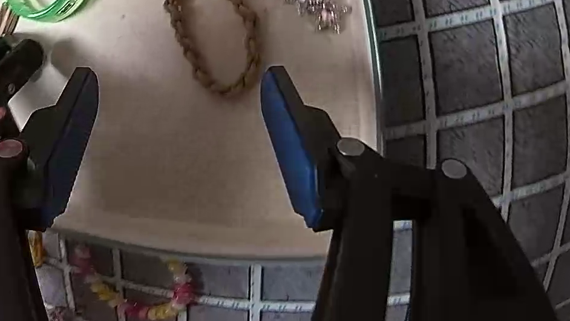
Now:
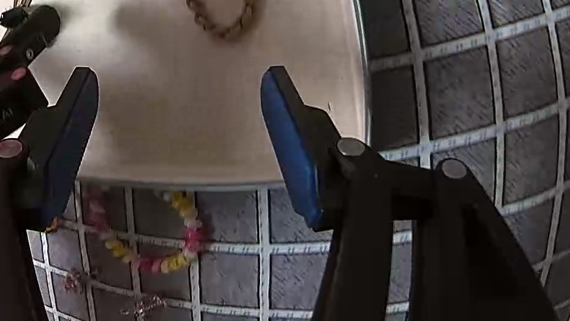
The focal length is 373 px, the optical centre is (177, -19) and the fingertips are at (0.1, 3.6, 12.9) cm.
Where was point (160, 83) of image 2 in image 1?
[152, 137]
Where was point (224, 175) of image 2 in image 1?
[216, 241]
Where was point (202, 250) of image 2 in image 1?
[191, 301]
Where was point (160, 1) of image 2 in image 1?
[154, 46]
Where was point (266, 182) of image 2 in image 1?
[260, 258]
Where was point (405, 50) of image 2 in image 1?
[419, 118]
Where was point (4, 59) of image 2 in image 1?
out of view
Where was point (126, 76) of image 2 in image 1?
[115, 124]
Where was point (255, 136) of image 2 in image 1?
[251, 201]
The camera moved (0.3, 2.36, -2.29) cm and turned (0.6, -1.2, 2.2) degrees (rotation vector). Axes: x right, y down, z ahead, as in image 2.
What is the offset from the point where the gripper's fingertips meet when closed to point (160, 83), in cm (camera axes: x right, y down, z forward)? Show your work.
Same point in image 1: (152, 137)
Lens distortion: too large to triangulate
Depth ≈ 19.4 cm
Right of the camera = (x − centre x) × depth ÷ focal length = (160 − 177) × 19.4 ÷ 373 = -0.9 cm
Down from the camera = (y − centre y) × depth ÷ focal length = (83 − (-19)) × 19.4 ÷ 373 = 5.3 cm
From the fingertips = (right, down, depth) − fingertips = (-0.9, 5.3, 19.4) − (0.1, 3.6, 12.9) = (-1.0, 1.7, 6.5) cm
If I closed now, would that point be between the fingertips? no
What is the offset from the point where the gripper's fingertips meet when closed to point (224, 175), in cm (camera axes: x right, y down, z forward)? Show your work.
Same point in image 1: (216, 241)
Lens distortion: too large to triangulate
Depth ≈ 16.4 cm
Right of the camera ≈ 2.3 cm
Down from the camera ≈ 9.5 cm
From the fingertips = (right, down, depth) − fingertips = (2.3, 9.5, 16.4) − (0.1, 3.6, 12.9) = (2.2, 5.9, 3.5) cm
If I closed now, would that point be between the fingertips? no
